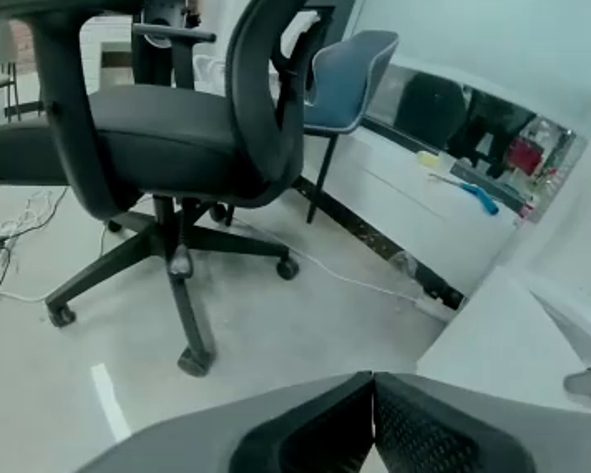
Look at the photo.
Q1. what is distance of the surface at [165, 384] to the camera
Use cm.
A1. Roughly 48.3 centimetres.

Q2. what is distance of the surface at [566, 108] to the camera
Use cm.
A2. Roughly 53.5 centimetres.

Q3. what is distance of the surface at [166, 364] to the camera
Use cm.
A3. Roughly 51.9 centimetres.

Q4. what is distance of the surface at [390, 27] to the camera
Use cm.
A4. Roughly 105.8 centimetres.

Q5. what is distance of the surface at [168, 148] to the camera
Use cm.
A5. Roughly 33.3 centimetres.

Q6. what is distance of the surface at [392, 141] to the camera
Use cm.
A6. Roughly 113.6 centimetres.

